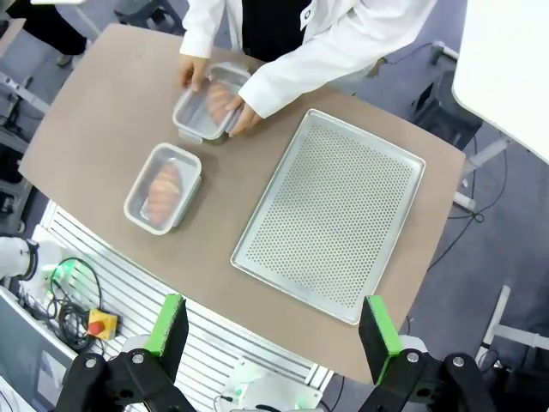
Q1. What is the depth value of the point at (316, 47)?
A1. 53.6 cm.

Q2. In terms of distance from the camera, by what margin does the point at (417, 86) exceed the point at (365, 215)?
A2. 100.0 cm.

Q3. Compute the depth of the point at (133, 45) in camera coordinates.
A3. 80.4 cm.

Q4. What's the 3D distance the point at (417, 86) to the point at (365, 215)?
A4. 143.6 cm.

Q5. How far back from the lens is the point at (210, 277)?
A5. 66.9 cm.

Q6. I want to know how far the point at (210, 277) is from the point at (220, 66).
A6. 49.7 cm.

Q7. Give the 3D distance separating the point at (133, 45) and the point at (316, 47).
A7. 62.2 cm.

